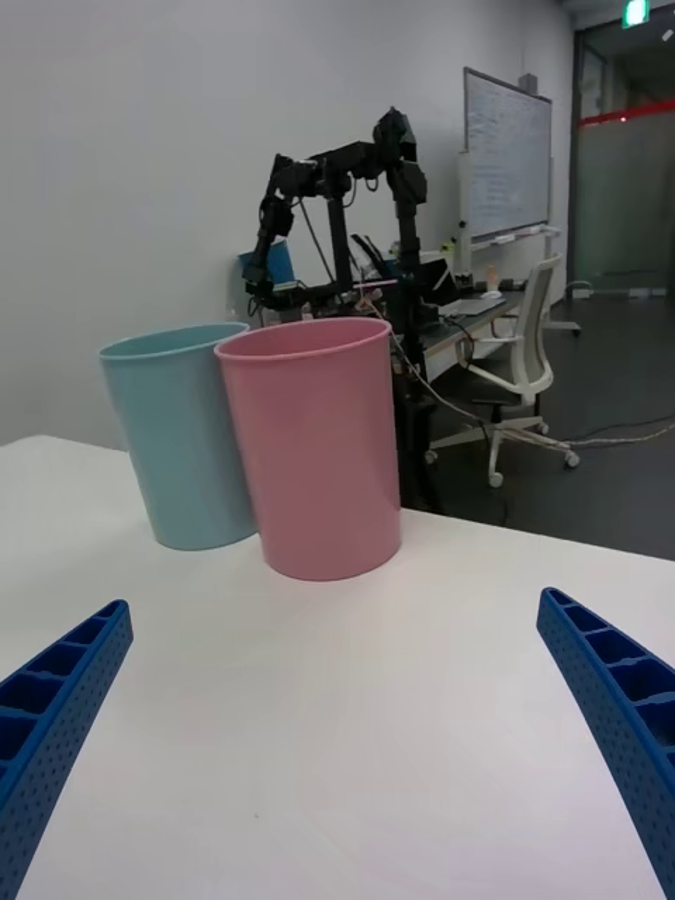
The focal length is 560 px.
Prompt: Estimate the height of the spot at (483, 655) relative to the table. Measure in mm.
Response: 0

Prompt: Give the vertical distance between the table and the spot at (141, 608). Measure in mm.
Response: 0

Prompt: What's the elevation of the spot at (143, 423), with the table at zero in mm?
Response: 151

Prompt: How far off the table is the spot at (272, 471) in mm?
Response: 117

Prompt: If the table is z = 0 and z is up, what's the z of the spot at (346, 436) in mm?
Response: 144

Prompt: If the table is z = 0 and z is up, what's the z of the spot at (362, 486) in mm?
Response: 93

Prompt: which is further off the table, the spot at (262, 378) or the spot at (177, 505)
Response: spot at (262, 378)

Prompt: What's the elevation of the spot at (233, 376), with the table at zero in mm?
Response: 203

